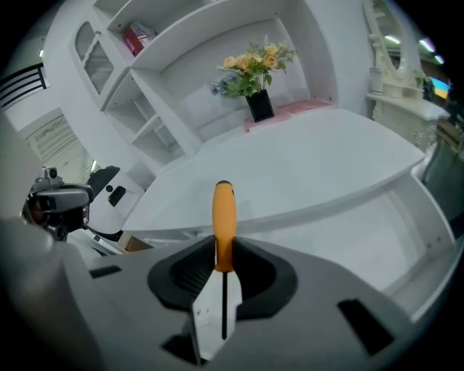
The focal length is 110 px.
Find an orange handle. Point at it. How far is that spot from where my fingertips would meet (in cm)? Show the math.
Where the fingertips would meet: pixel (220, 237), depth ≈ 10.7 cm
Orange handle: pixel (225, 208), depth ≈ 12.2 cm
Forward = object depth − fingertip depth = 12.2 − 10.7 = 1.5 cm
Right of the fingertips ≈ 0.4 cm
Down from the fingertips ≈ -2.8 cm
Straight-line distance = √(forward² + right² + down²) = √(1.5² + 0.4² + (-2.8)²) = 3.2 cm
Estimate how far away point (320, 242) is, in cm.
17.8
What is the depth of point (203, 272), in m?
0.088
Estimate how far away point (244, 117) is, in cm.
56.0
